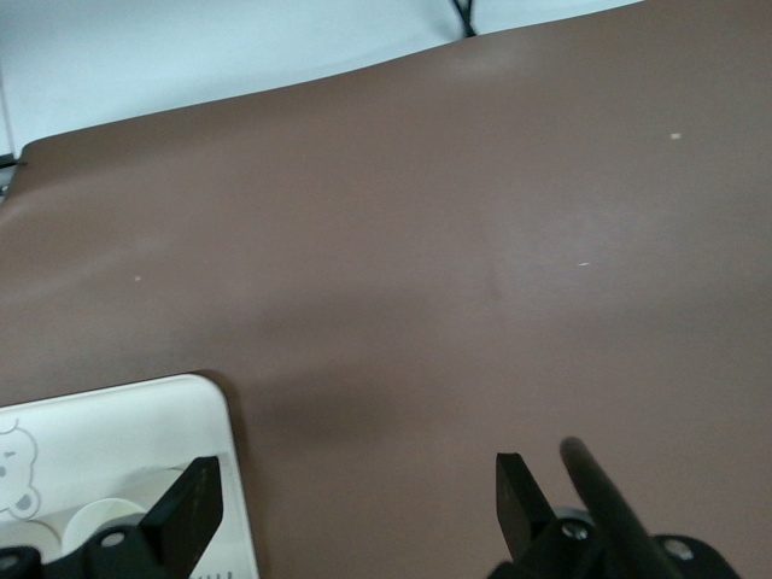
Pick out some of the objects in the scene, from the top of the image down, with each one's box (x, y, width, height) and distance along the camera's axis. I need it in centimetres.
1. white tray: [0, 375, 258, 204], 41.1 cm
2. white round cup: [121, 469, 61, 41], 40.5 cm
3. white round cup: [62, 498, 84, 58], 40.8 cm
4. white round cup: [0, 521, 62, 42], 41.3 cm

